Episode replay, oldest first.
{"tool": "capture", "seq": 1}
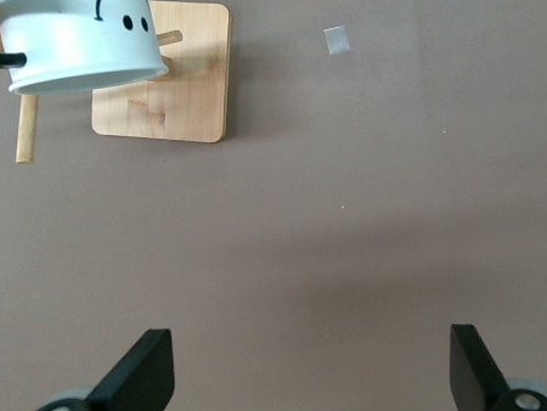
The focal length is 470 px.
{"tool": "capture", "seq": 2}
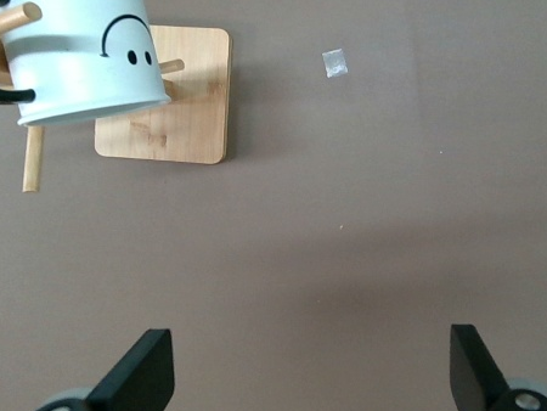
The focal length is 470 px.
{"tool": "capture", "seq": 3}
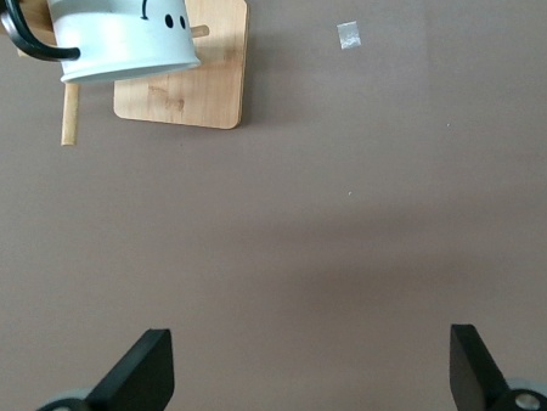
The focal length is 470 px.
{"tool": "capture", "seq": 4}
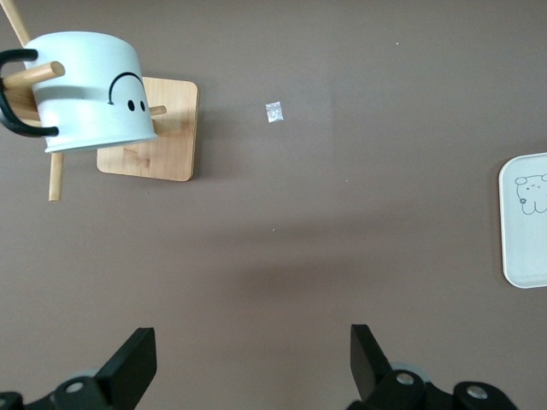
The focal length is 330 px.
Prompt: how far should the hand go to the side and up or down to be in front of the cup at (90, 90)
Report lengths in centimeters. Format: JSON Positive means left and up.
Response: {"left_cm": 13.8, "up_cm": 14.8}

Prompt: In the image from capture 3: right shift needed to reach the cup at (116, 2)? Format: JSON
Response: {"result": false}

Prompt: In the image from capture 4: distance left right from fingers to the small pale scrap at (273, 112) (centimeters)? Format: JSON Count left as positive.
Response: {"left_cm": -0.6}

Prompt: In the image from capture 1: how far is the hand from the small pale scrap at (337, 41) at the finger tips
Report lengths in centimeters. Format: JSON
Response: {"result_cm": 42.5}

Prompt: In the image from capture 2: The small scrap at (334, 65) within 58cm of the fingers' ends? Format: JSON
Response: {"result": true}

